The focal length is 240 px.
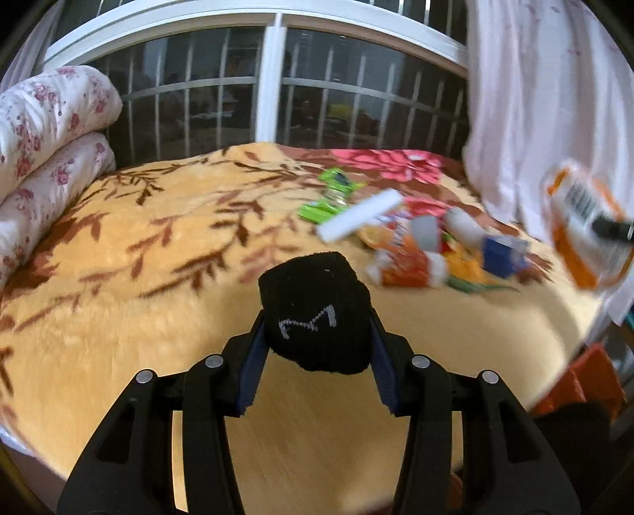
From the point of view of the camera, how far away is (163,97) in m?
0.53

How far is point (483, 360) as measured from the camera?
156mm

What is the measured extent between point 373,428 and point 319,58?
0.86 meters

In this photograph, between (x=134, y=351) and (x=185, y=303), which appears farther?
(x=185, y=303)

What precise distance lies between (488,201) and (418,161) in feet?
0.87

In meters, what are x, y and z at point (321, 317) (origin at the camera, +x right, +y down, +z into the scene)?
(0.001, 0.024, 0.095)

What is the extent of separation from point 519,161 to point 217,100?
931mm

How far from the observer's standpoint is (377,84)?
26.06 inches

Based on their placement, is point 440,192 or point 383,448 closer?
point 383,448

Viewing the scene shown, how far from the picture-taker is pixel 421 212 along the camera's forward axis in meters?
0.43

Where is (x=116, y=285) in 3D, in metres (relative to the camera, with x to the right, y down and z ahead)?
(-0.212, 0.029, 0.189)

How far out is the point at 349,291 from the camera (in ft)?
0.34

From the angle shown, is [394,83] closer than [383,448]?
No

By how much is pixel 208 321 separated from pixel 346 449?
13.5 centimetres

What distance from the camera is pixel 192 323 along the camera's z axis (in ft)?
0.55

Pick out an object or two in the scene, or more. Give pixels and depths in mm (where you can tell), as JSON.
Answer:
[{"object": "rolled black sock", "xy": [317, 293], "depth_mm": 100}, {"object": "white curtain", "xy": [535, 99]}, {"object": "barred window", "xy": [270, 79]}, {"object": "folded floral quilt", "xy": [48, 131]}, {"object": "yellow blanket", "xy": [159, 277], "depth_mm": 214}]

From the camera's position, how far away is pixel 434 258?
238mm

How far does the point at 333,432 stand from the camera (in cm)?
11.4
